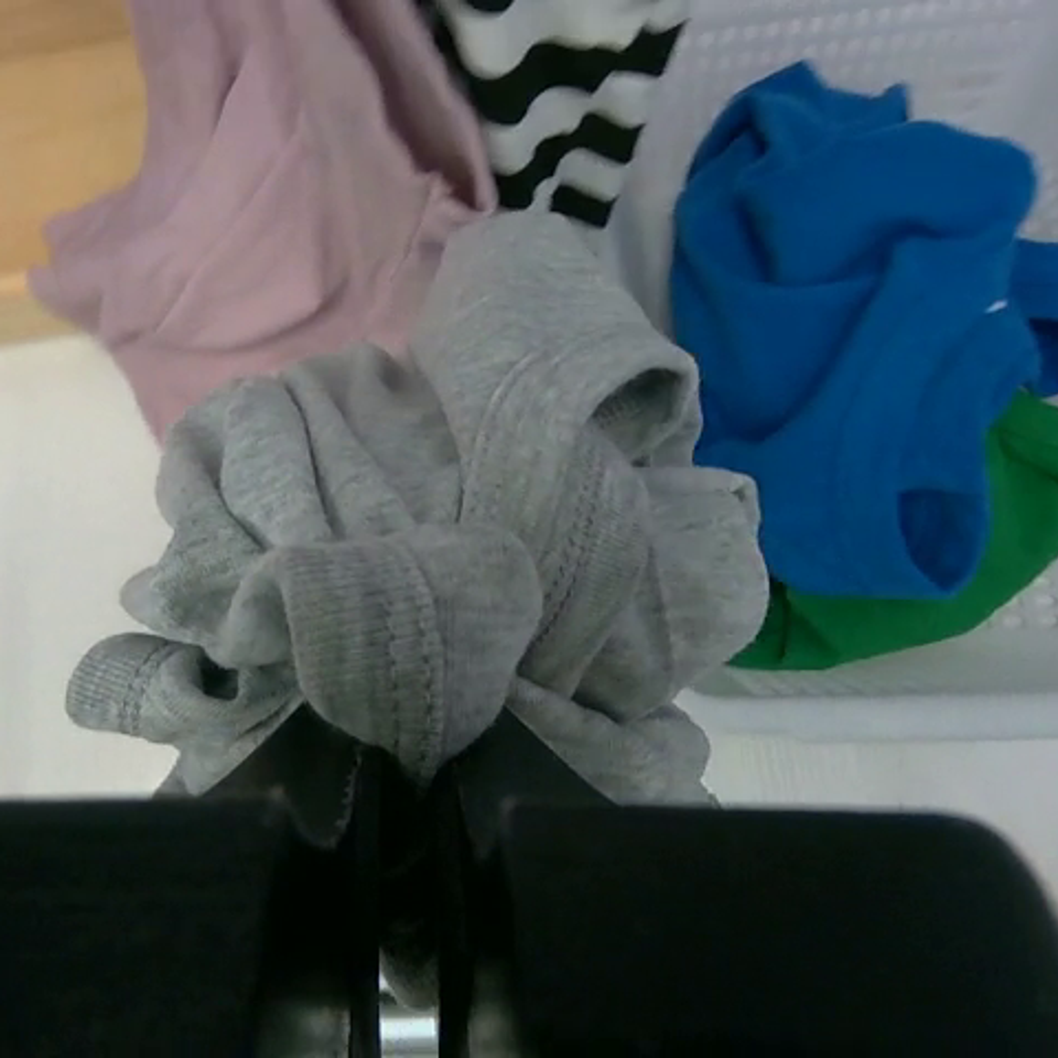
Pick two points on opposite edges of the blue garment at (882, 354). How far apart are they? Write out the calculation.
Actual size: about 15.9 cm
Edges: (678, 240), (995, 417)
Apparent size = sqrt((995 - 678)^2 + (417 - 240)^2) = 363 px
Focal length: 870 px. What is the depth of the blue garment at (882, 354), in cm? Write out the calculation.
Depth = focal length * actual size / apparent size = 870 * 15.9 / 363 = 38.1 cm
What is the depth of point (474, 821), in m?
0.07
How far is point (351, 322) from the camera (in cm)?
45.2
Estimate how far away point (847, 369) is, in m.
0.34
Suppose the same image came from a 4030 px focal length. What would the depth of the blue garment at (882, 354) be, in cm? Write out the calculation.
Depth = focal length * actual size / apparent size = 4030 * 15.9 / 363 = 176.5 cm
